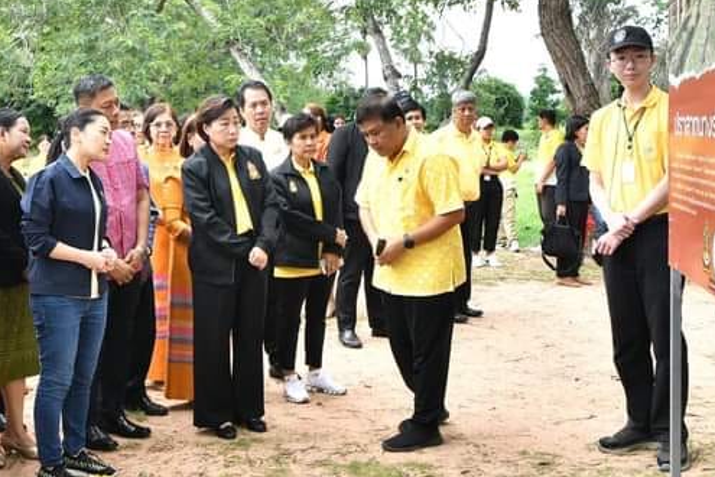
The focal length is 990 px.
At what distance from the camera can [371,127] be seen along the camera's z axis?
5.12 m

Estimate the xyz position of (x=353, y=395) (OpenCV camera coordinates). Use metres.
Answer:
(-0.03, 1.03, 6.57)

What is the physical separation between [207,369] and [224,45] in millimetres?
13184

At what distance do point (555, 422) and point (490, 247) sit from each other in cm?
629

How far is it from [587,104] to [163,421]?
954 centimetres

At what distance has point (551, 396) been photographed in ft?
21.1

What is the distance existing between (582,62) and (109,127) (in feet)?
33.3

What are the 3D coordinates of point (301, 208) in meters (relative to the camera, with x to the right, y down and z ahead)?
(-0.34, -0.18, 5.96)

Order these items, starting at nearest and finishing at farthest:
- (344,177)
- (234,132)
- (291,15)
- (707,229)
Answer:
1. (707,229)
2. (234,132)
3. (344,177)
4. (291,15)

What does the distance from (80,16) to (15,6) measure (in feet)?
4.11

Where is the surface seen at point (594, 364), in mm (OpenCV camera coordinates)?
(1712, 913, 7311)

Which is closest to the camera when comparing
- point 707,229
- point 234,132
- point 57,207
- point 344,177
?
point 707,229

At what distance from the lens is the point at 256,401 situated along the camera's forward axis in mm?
5726

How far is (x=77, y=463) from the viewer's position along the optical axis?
4850 mm

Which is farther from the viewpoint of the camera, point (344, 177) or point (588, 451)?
point (344, 177)

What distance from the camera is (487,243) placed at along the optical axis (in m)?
12.0

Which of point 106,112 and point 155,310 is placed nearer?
point 106,112

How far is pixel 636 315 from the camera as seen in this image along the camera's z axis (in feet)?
16.7

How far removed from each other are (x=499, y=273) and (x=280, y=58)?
8.94 m

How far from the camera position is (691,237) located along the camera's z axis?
2.77 metres

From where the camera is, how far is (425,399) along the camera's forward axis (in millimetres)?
5349

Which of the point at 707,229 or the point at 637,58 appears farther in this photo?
the point at 637,58

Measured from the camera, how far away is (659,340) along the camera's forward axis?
4.93 m
